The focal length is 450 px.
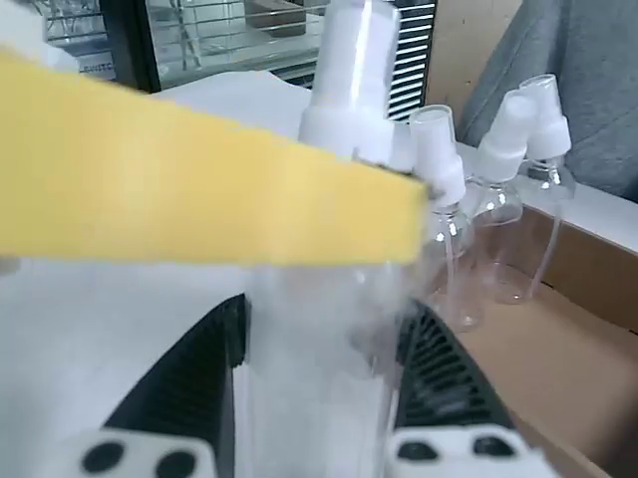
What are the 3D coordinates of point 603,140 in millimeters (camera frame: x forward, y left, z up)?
(448, -274, 98)

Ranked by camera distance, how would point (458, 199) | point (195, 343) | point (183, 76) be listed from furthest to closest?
point (183, 76), point (458, 199), point (195, 343)

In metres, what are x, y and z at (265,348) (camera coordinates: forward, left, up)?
(0.123, 0.017, -0.030)

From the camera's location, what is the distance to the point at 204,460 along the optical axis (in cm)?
7.2

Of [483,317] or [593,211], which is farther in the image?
[593,211]

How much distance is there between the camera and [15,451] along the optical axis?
8.93 inches

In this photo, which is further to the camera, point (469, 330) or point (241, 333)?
point (469, 330)

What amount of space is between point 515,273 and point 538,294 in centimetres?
2.0

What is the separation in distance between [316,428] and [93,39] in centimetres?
74.3

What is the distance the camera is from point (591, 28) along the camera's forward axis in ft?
1.387

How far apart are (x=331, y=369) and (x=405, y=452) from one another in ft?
0.148

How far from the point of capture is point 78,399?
25.1 centimetres

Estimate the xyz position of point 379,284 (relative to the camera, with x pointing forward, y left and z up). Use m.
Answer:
(0.115, -0.013, -0.012)

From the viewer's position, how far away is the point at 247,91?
0.673 m

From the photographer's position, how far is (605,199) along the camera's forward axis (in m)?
0.442

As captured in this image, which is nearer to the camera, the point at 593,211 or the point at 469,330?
the point at 469,330

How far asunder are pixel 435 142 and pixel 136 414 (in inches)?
6.36

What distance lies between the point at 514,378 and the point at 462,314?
52mm

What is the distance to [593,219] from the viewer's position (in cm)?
40.9

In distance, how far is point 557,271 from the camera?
1.017 feet

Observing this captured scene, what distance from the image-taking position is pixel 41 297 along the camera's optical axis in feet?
1.034

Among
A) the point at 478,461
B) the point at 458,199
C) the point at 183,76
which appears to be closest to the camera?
the point at 478,461
